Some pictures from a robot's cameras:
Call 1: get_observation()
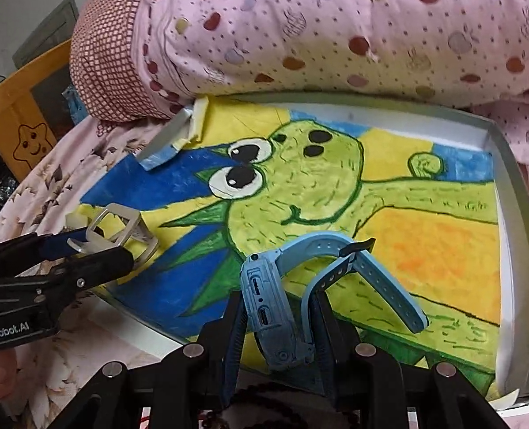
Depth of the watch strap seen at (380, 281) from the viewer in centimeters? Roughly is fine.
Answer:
13cm
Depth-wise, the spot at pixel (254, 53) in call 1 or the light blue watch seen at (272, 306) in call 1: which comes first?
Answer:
the light blue watch seen at (272, 306) in call 1
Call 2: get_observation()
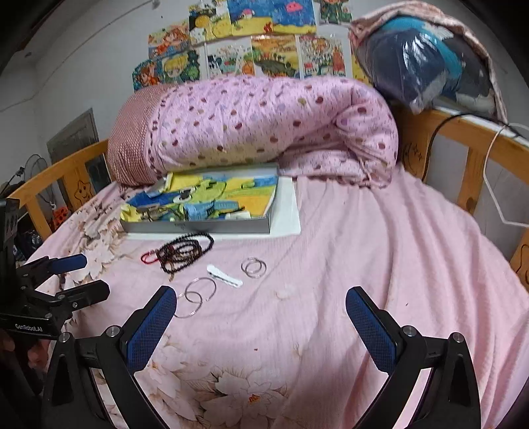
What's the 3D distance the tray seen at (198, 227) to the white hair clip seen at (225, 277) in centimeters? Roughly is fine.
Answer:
13cm
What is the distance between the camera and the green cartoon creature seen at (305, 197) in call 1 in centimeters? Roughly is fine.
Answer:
21cm
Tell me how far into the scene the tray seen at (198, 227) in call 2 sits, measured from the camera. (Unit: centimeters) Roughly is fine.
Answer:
35cm
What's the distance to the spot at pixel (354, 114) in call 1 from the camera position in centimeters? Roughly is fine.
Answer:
25cm
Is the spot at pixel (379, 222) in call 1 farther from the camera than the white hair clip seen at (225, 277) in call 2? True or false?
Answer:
false
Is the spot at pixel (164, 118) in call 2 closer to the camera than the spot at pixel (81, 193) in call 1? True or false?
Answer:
false
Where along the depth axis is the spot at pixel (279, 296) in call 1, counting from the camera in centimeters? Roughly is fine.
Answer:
12cm
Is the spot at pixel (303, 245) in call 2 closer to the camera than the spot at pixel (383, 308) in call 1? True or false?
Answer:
false
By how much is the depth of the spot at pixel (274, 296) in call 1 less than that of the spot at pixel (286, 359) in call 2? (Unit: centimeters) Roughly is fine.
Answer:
5cm
